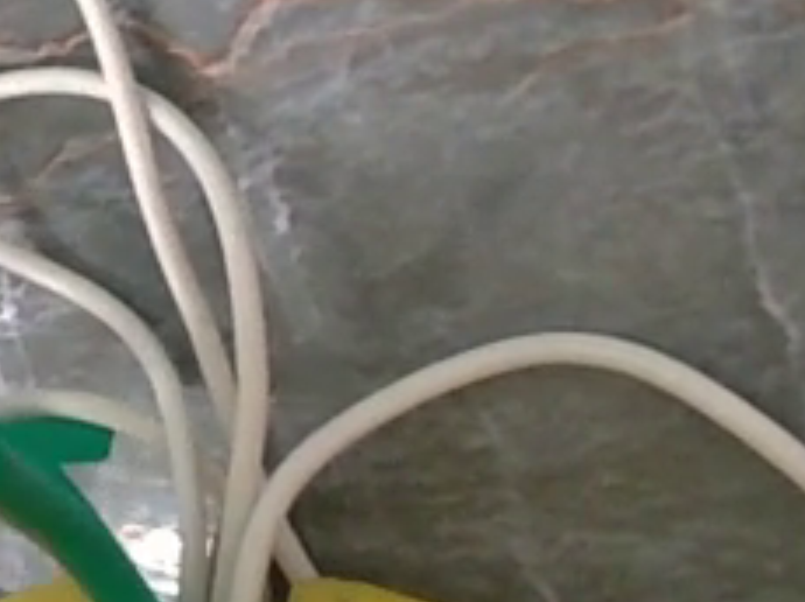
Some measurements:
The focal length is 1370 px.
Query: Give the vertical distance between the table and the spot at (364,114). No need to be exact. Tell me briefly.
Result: Its height is 0 cm.
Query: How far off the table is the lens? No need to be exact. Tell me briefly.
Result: The camera is at 8 cm.
